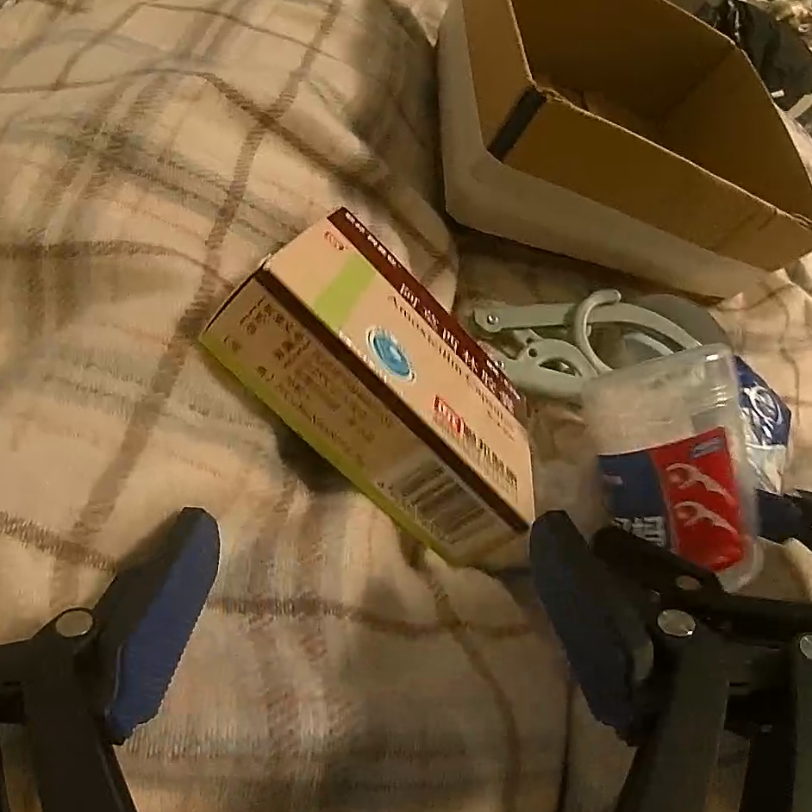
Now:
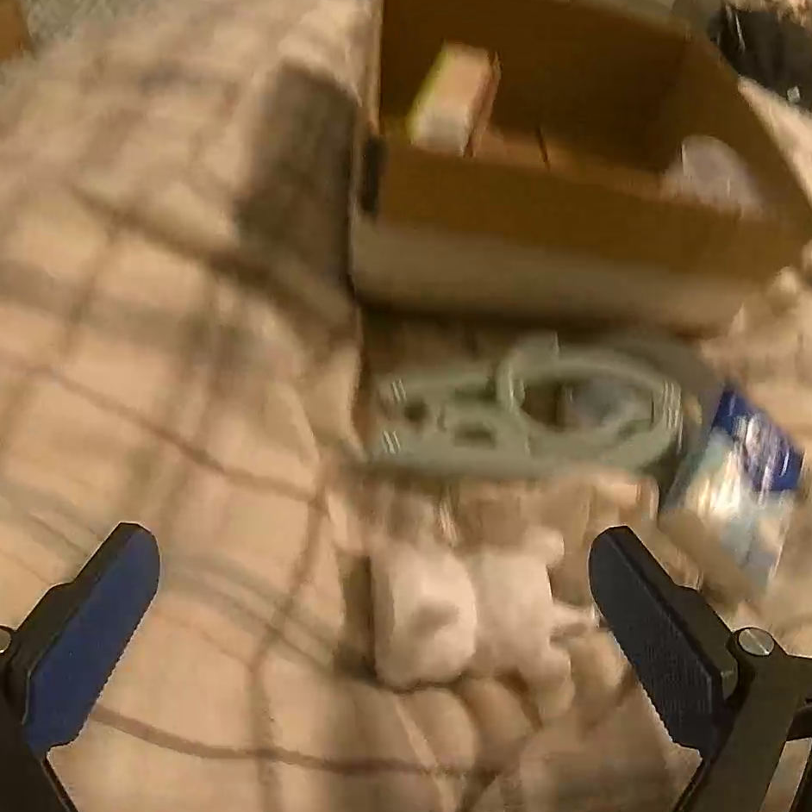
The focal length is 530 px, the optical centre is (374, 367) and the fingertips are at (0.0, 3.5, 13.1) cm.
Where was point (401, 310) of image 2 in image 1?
[481, 244]
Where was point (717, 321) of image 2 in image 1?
[726, 296]
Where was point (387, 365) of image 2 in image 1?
[470, 293]
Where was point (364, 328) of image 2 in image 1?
[457, 257]
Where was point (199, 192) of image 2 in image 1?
[325, 103]
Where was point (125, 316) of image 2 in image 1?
[270, 221]
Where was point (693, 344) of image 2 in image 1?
[706, 311]
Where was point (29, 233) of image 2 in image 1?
[167, 118]
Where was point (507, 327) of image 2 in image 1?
[565, 271]
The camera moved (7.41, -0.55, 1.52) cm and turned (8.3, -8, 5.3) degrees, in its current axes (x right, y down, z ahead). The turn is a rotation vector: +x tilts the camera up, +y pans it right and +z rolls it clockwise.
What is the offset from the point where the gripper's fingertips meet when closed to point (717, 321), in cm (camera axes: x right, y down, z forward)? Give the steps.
Match in image 1: (726, 296)
Lens distortion: too large to triangulate
Estimated depth ≈ 22.0 cm
Right of the camera ≈ 16.9 cm
Down from the camera ≈ -2.2 cm
From the fingertips = (right, down, depth) - fingertips = (16.9, -2.2, 22.0) - (0.0, 3.5, 13.1) = (16.9, -5.7, 8.9) cm
Between the fingers? no
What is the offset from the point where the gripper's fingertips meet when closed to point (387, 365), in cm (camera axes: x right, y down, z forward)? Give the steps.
Match in image 1: (470, 293)
Lens distortion: small
Corrected for the turn = (470, 293) rotated by (-8.3, 8, -5.3) degrees = (543, 357)
Disparity in x = 543 - 387 = 156 px
Pixels from centre = 543 - 374 = 169 px
Depth = (focal length * move right - pixels from centre * move ahead) / disparity = (530 * 7.41 - 169 * 1.52) / 156 = (3927.3 - 256.88) / 156 = 3670.42 / 156 = 23.5 cm
Right of the camera = (x - centre x) * depth / focal length = (387 - 374) * 23.5 / 530 = 0.6 cm
Down from the camera = (y - centre y) * depth / focal length = (365 - 367) * 23.5 / 530 = -0.1 cm
From the fingertips = (right, down, depth) - fingertips = (0.6, -0.1, 23.5) - (0.0, 3.5, 13.1) = (0.6, -3.6, 10.4) cm
Between the fingers? no
